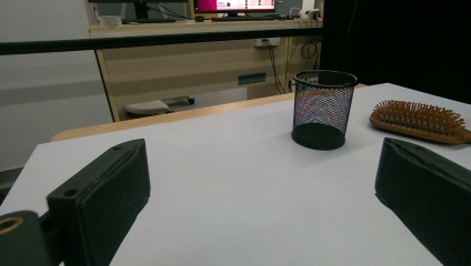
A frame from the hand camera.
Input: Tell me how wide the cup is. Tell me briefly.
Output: The physical width of the cup comes out to 7.6 cm.
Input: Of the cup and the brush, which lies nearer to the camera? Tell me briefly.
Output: For the cup versus the brush, closer to the camera is the cup.
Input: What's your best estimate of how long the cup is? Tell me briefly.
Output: The estimate for the length of the cup is 12.6 cm.
